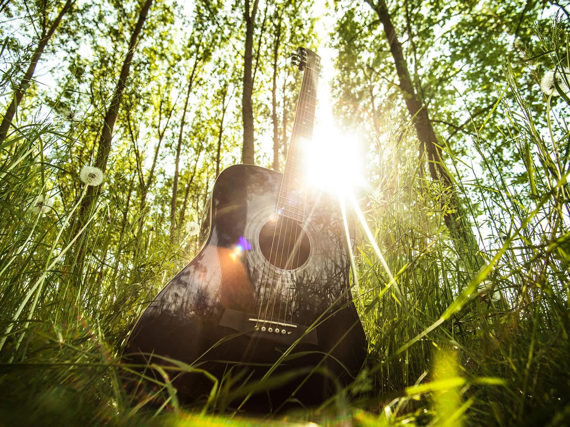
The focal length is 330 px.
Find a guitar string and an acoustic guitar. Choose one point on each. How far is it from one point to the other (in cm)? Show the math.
Guitar string: at (271, 252), depth: about 85.1 cm
Acoustic guitar: at (262, 286), depth: about 78.3 cm
Offset across the image: about 7.6 cm
Depth offset = 85.1 - 78.3 = 6.8 cm
Distance = sqrt(offset across the image^2 + depth offset^2) = sqrt(7.6^2 + 6.8^2) = 10.2 cm
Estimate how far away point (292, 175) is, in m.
1.015
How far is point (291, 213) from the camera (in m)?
0.929
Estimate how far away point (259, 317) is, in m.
0.744
